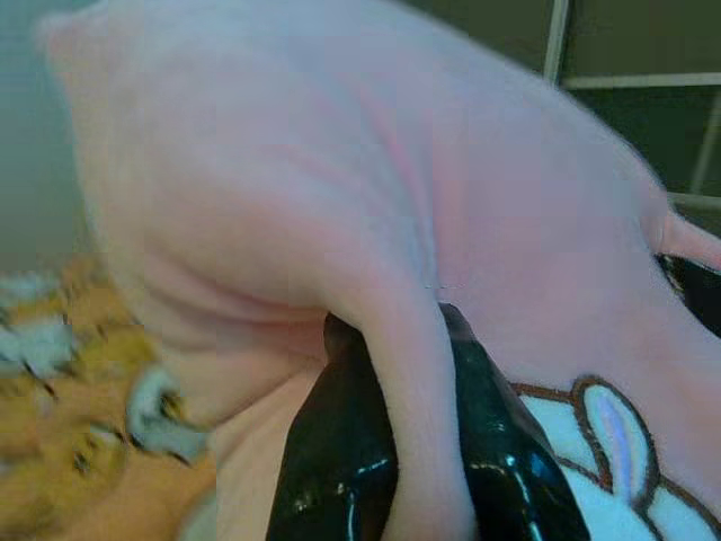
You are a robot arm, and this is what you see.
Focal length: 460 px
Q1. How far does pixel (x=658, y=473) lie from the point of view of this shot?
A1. Approximately 10.4 cm.

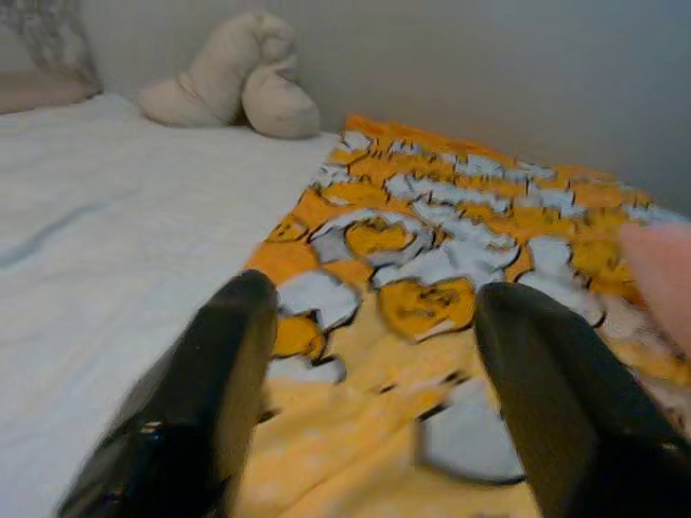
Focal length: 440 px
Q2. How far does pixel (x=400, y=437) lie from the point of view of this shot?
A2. Approximately 24.0 cm.

